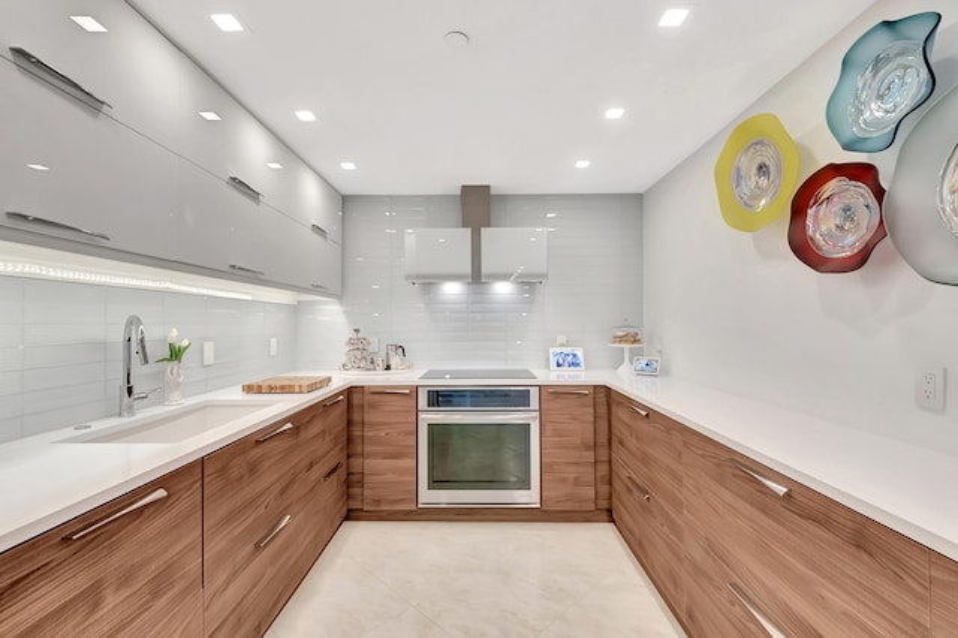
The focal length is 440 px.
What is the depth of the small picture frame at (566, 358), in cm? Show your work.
Edge pixels: (549, 358), (584, 358)
Physical size ≈ 27.6 cm
Size in pixels = 584 − 549 = 35 px
Depth = focal length × physical size ÷ size in pixels = 440 × 27.6 ÷ 35 = 347.0 cm
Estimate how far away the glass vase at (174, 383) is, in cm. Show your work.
Edge pixels: (173, 361), (173, 404)
Physical size ≈ 19.8 cm
Size in pixels = 404 − 361 = 43 px
Depth = focal length × physical size ÷ size in pixels = 440 × 19.8 ÷ 43 = 202.6 cm
